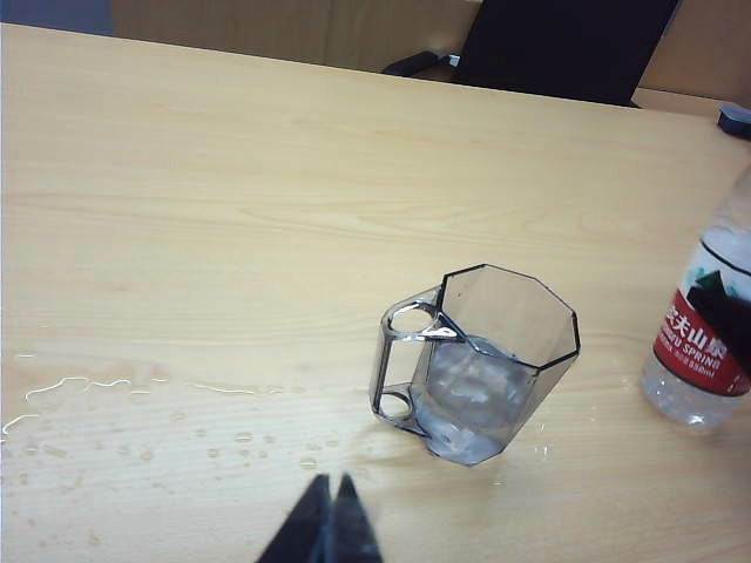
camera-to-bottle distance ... 14 inches
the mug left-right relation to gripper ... Right
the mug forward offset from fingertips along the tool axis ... 6 inches
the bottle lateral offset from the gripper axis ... Right 9 inches
